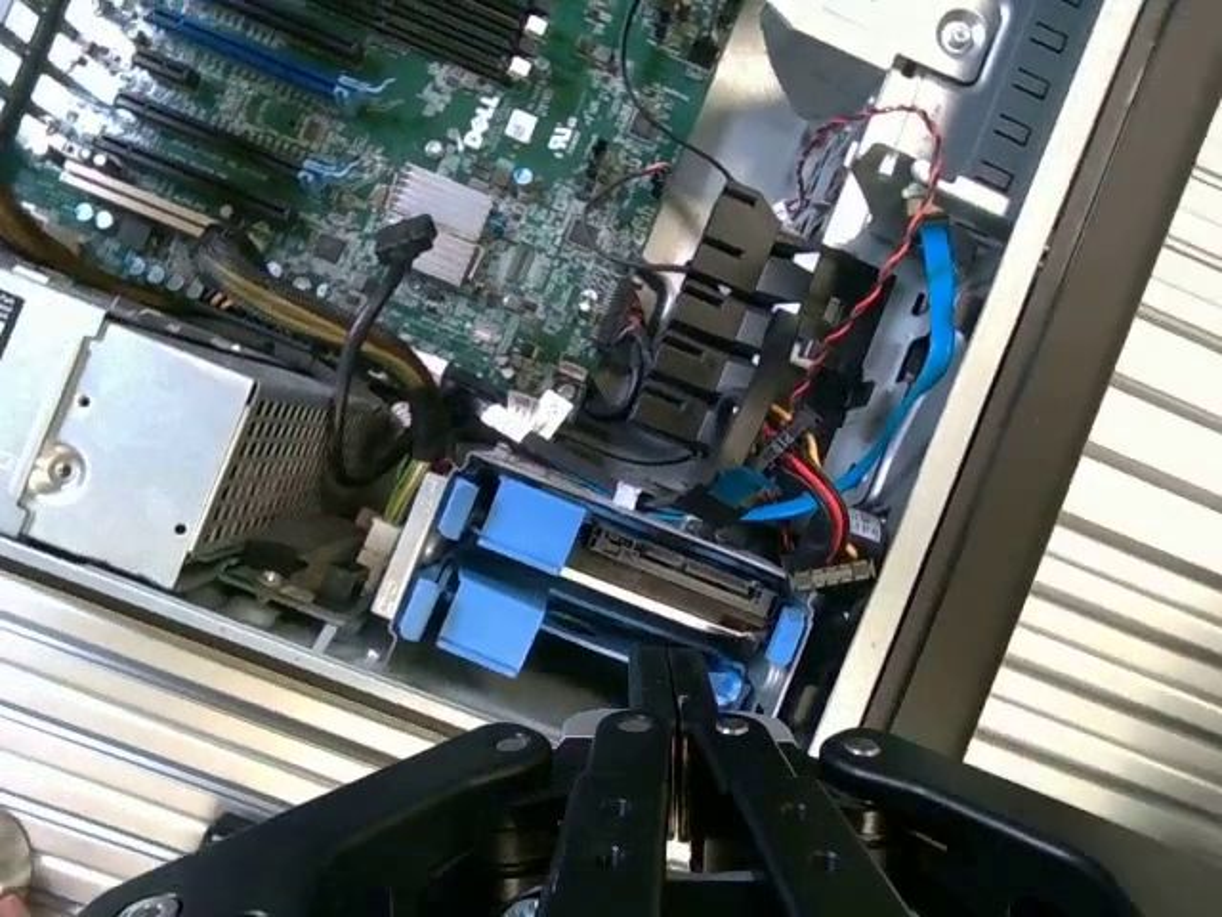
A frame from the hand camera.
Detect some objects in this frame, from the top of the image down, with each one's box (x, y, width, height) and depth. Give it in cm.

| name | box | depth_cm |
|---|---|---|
| green motherboard | [6, 0, 731, 394] | 35.9 |
| blue flat cable | [147, 10, 246, 97] | 33.7 |
| silver heatsink | [388, 166, 105, 121] | 34.4 |
| black power connector | [328, 214, 119, 273] | 28.8 |
| blue flat cable | [743, 222, 214, 300] | 23.7 |
| silver power supply | [0, 264, 330, 324] | 20.5 |

